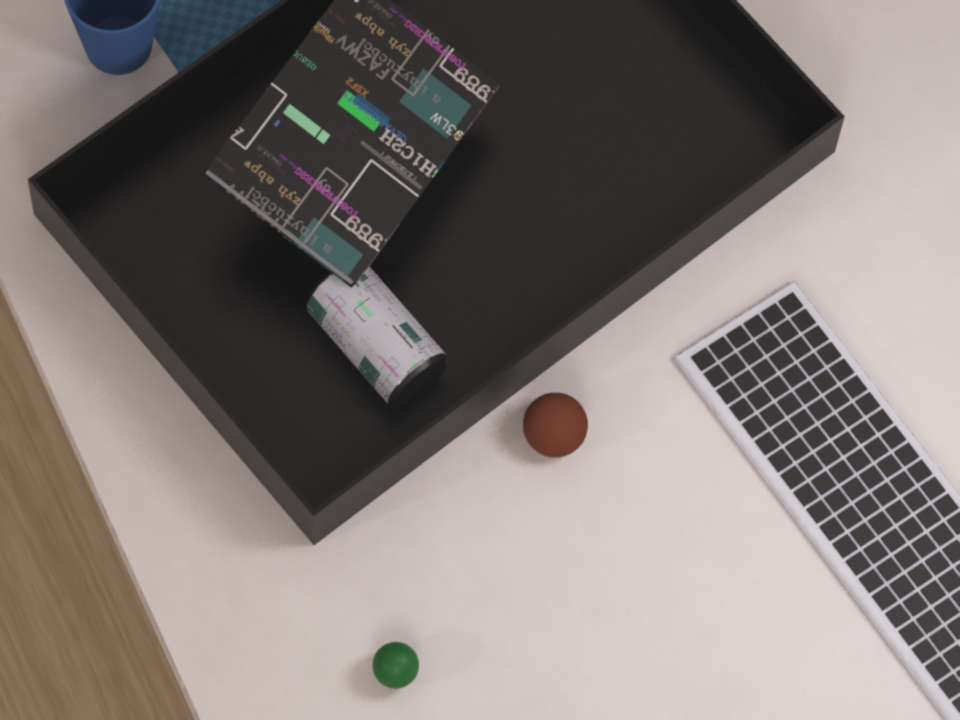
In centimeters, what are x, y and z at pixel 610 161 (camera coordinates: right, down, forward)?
(11.7, -17.8, 352.7)

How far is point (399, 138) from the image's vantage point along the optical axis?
343.7cm

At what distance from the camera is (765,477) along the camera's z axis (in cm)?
341.3

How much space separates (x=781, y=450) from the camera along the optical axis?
3.413 metres

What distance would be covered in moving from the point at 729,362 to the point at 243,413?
1.403ft

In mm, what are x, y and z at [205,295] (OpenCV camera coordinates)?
(-242, -57, 3465)

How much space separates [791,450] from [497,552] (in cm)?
27.1

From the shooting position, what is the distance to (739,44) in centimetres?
355.7

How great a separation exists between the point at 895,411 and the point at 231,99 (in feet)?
2.161

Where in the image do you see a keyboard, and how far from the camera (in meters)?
[844, 474], 3.407 meters

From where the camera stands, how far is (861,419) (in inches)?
135.02

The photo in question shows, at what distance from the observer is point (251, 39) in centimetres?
350.8

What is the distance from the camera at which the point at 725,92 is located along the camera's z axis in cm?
355.6

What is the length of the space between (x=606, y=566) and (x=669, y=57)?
49.2 cm

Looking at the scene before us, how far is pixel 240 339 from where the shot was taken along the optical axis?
345.0 cm
